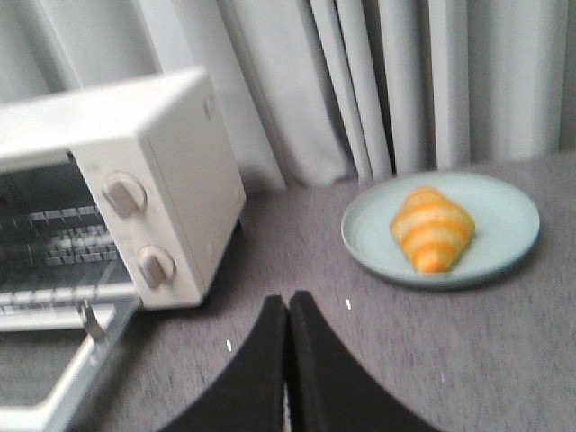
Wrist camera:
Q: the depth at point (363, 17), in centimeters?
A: 55.6
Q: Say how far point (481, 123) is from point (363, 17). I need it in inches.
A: 8.5
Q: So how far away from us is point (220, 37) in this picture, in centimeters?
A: 57.7
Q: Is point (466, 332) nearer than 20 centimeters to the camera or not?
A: No
